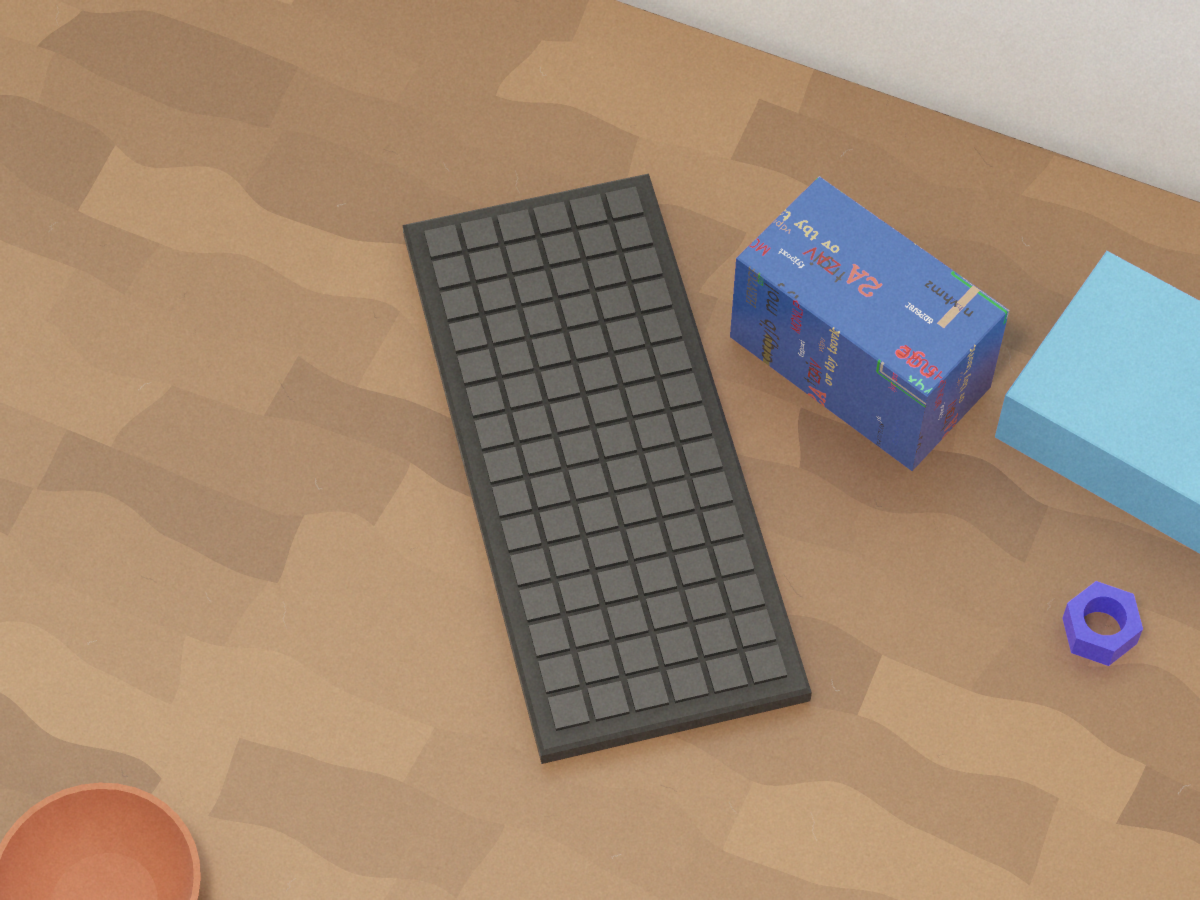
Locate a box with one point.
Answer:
(866, 322)

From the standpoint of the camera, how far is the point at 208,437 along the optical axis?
1405 mm

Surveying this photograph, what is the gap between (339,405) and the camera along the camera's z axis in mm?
1414

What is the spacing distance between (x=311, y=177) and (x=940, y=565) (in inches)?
15.23

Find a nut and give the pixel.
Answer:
(1111, 606)

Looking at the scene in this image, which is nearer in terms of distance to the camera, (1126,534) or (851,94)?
(1126,534)

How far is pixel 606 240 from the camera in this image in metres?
1.441

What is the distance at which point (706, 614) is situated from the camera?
1340 millimetres

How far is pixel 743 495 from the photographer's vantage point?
137.4 cm

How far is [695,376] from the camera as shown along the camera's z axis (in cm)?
140.6

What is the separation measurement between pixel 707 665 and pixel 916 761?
107mm

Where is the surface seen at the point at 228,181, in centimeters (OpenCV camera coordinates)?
(-19.3, -14.0, 147.9)

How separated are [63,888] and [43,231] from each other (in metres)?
0.360

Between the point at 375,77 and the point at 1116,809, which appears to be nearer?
the point at 1116,809

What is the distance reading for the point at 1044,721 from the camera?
1.332m

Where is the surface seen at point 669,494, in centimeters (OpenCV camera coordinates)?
(3.4, 2.1, 137.1)

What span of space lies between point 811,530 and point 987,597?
91mm

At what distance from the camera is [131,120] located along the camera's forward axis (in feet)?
4.912

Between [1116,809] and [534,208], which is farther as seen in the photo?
[534,208]
